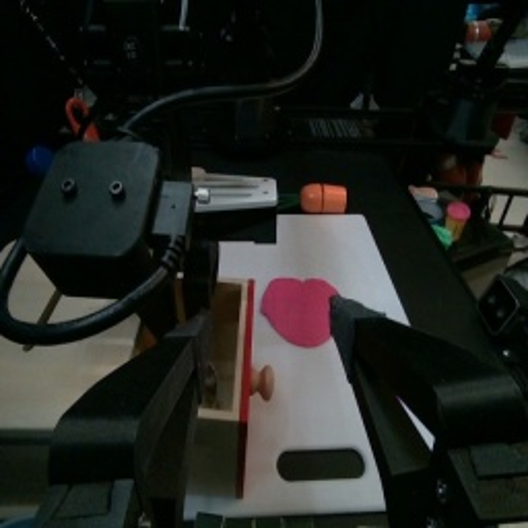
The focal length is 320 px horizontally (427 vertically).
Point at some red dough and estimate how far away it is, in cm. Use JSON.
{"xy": [300, 310], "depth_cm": 41.2}
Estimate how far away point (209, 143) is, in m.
0.73
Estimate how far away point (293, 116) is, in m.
0.94
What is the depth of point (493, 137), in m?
0.85
